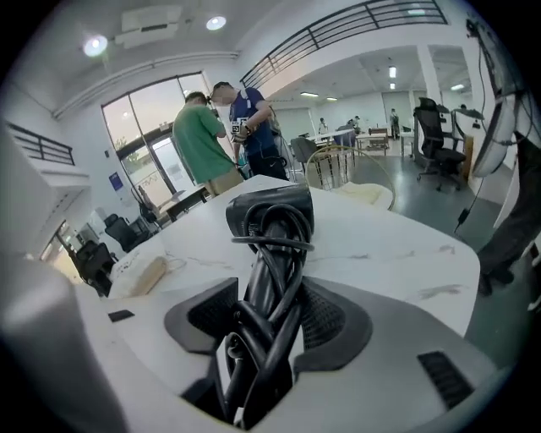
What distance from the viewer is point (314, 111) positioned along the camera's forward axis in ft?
14.754

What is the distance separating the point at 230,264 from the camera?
0.195 m

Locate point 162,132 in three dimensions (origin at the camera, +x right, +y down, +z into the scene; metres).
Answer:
(-3.274, -2.528, 2.870)

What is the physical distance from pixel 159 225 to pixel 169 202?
2.709 metres

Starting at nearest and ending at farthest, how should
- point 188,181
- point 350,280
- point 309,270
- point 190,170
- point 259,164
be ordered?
point 350,280 → point 309,270 → point 190,170 → point 259,164 → point 188,181

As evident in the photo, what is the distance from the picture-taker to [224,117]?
153.17 inches

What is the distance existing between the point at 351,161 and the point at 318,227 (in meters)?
3.048

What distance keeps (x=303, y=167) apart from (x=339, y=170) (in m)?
0.839

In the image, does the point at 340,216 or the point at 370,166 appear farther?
the point at 370,166

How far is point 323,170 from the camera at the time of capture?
2130 millimetres

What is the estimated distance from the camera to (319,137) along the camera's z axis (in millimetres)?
1842

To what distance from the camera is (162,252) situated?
322mm

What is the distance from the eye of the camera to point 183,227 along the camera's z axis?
0.419 metres

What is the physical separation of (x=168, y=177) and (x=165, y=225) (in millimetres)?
1525

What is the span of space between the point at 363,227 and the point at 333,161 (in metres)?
2.657

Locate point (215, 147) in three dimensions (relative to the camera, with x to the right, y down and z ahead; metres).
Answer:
(-0.433, -0.541, 0.931)

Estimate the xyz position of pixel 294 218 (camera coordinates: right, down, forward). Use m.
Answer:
(0.026, 0.005, 0.123)

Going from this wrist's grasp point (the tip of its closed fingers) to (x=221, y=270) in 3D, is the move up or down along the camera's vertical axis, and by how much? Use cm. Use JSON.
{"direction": "down", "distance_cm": 3.9}

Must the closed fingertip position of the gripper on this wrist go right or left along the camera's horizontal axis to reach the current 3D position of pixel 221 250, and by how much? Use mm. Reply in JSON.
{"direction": "left", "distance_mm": 81}

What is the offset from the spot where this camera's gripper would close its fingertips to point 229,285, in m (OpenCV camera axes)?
(-0.020, -0.002, -0.025)

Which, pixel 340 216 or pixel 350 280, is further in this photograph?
pixel 340 216

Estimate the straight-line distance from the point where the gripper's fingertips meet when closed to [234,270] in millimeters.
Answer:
92

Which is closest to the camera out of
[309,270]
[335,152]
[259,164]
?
[309,270]

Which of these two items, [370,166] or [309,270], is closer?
[309,270]

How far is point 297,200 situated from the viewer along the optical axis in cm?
13.0

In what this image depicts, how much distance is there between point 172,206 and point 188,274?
4.397 feet

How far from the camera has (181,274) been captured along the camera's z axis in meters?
0.212
